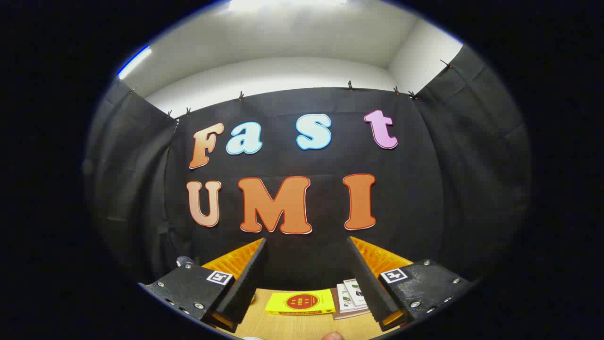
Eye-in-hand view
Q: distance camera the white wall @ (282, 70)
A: About 1153 mm
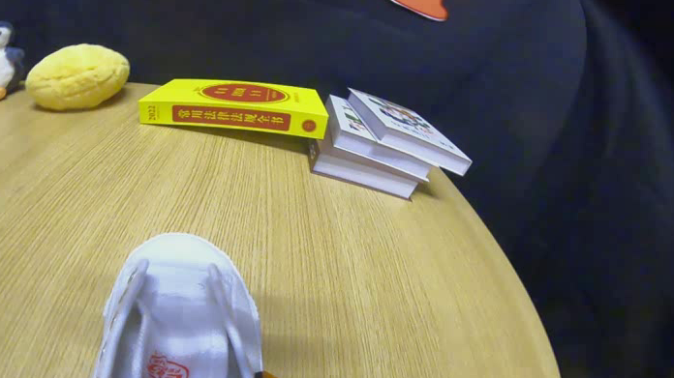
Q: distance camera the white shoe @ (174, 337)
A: About 111 mm
